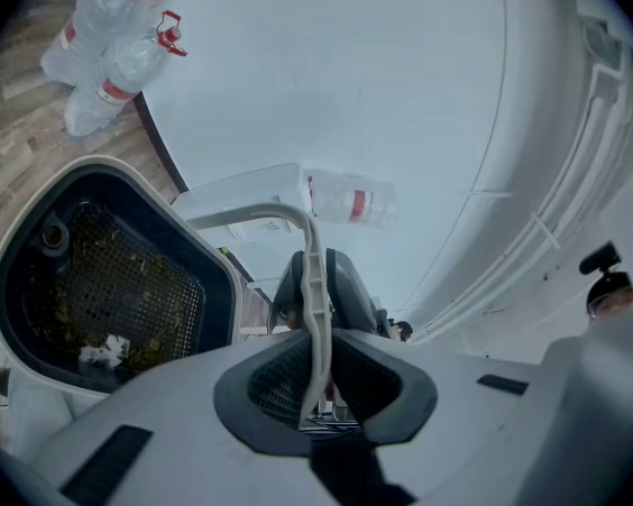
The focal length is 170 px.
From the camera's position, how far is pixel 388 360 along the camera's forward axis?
6.7cm

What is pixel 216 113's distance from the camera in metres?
0.63

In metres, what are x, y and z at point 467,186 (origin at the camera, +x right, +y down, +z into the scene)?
(1.135, -0.495, 0.977)

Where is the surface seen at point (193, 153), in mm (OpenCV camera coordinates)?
(-714, -581, 770)

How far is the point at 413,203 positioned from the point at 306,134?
87.6 cm

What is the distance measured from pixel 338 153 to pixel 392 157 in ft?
1.05

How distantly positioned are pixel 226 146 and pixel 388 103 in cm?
87.5

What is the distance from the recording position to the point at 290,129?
0.74 meters

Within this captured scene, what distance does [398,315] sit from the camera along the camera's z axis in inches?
130.19

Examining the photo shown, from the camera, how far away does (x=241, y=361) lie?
6.7 cm

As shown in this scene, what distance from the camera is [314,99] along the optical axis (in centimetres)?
62.6

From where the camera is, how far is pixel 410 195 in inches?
41.98

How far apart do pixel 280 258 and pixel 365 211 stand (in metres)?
0.90

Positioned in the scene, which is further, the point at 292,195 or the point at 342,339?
the point at 292,195

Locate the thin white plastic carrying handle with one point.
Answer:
(249,214)

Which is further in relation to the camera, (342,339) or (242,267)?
(242,267)

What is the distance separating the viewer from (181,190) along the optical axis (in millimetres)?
938

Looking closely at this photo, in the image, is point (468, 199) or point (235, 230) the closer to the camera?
point (235, 230)
